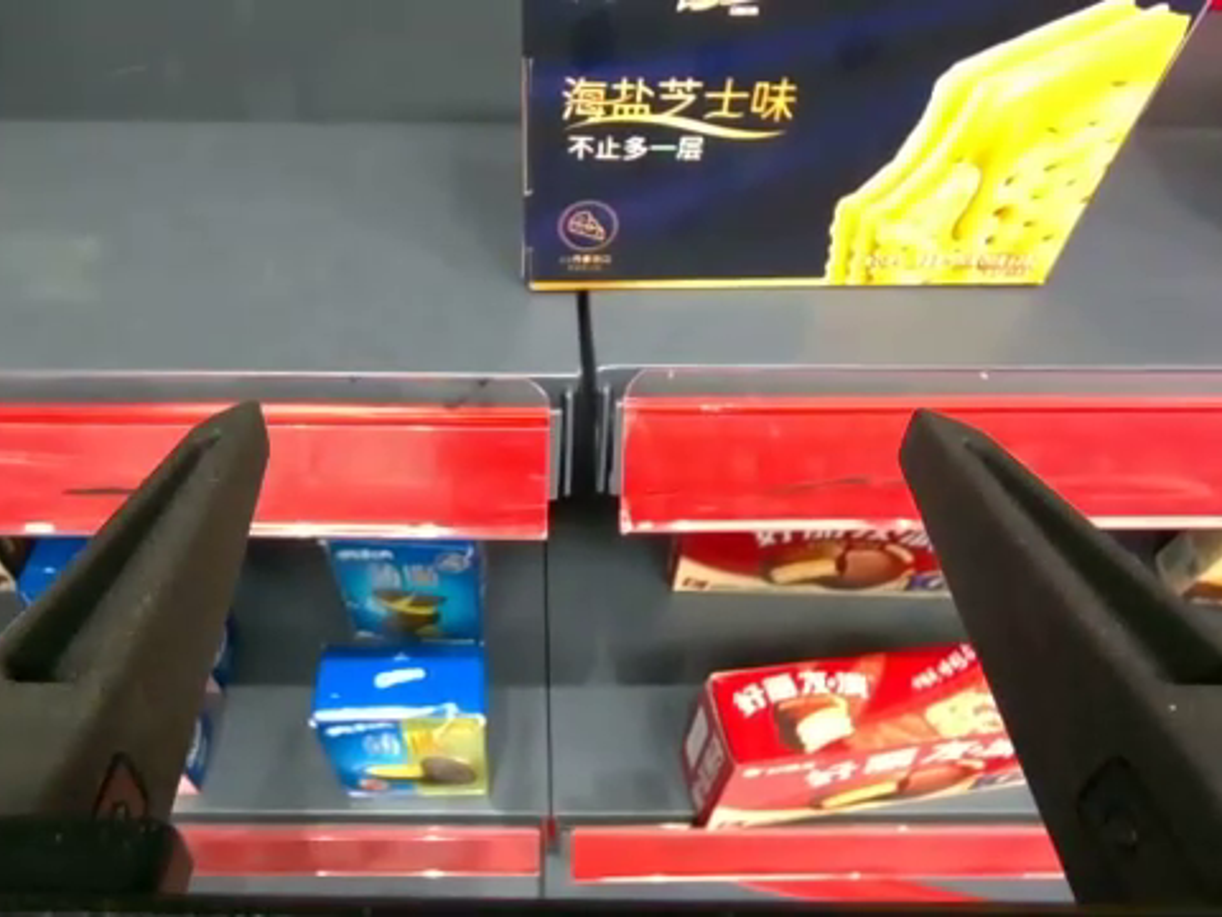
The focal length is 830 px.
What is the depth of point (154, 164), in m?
0.299
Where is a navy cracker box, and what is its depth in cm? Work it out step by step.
Location: (838, 141)
Edge pixels: (523, 145), (1123, 145)
Apparent size = 1123 − 523 = 600 px
Real size ≈ 15.6 cm
Depth = focal length × real size ÷ apparent size = 830 × 15.6 ÷ 600 = 21.6 cm
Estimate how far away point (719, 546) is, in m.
0.580
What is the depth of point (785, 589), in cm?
60.8
